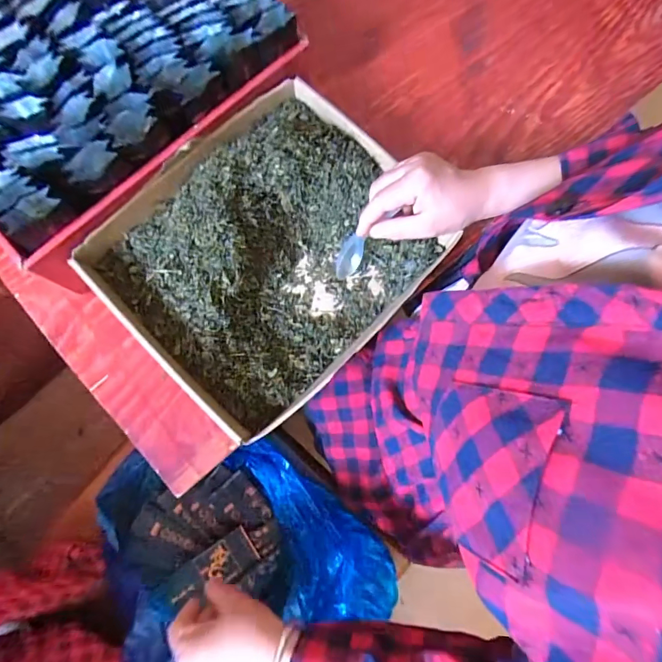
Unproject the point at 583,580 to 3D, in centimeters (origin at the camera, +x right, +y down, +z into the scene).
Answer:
(9.8, 9.7, 15.5)

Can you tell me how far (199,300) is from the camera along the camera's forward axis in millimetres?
424

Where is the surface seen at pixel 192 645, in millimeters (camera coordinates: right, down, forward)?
(-119, 270, 341)

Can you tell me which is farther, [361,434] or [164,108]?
[361,434]

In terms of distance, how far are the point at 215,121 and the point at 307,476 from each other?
1.482 ft

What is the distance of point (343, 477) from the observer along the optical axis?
515mm

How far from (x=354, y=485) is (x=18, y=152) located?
51.4 centimetres

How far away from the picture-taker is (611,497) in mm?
159

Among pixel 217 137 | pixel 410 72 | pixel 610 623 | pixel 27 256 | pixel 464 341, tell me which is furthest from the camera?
pixel 410 72

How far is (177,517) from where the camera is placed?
1.723 ft

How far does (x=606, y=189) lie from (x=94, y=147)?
17.00 inches

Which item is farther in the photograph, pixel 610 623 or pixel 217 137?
pixel 217 137

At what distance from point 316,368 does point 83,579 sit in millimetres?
387

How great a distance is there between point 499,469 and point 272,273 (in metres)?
0.35

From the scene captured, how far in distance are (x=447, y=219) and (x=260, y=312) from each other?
23.0 cm

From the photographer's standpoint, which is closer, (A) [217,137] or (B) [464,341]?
(B) [464,341]

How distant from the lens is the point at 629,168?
26.0 cm

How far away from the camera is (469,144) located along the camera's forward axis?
55.1cm

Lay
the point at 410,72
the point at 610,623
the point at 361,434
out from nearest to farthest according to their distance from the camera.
the point at 610,623 < the point at 361,434 < the point at 410,72

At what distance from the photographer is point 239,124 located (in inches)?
18.13

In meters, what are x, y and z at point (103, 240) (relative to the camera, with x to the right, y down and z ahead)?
(-0.249, -0.099, 0.434)

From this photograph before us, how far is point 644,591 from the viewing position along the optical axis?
0.14 metres

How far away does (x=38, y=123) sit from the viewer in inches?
15.58
